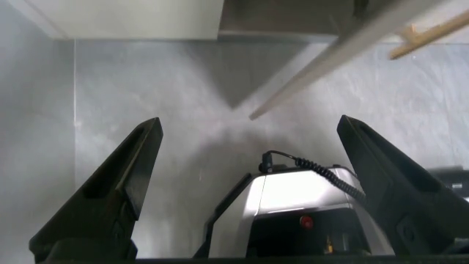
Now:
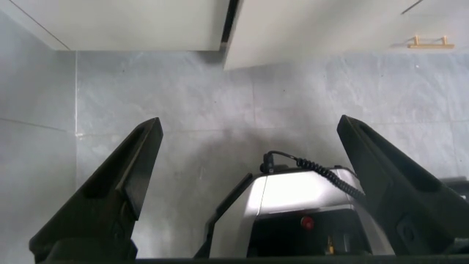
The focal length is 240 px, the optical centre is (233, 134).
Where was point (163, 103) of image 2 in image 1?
[162, 93]
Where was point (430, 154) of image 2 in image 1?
[427, 144]
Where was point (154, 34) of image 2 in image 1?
[153, 22]
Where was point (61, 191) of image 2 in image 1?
[60, 179]
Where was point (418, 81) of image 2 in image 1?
[415, 72]
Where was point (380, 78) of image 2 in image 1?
[377, 69]
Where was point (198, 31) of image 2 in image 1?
[196, 19]
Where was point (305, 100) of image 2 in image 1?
[303, 90]
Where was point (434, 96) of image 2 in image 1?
[430, 87]
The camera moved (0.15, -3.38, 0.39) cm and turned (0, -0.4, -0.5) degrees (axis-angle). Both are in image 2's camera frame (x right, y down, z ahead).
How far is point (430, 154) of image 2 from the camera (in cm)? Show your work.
Same point in image 1: (427, 144)
Lens distortion: small
Corrected for the turn = (427, 144) rotated by (0, 0.4, 0.5) degrees = (430, 146)
Parallax in y = 146 − 154 = -8 px, too small to triangulate
Depth by eye ≈ 92.3 cm
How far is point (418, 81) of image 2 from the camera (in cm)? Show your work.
Same point in image 1: (415, 72)
Lens distortion: small
Corrected for the turn = (415, 72) rotated by (0, 0.4, 0.5) degrees = (418, 73)
Parallax in y = 73 − 81 = -8 px, too small to triangulate
Depth by eye ≈ 94.4 cm
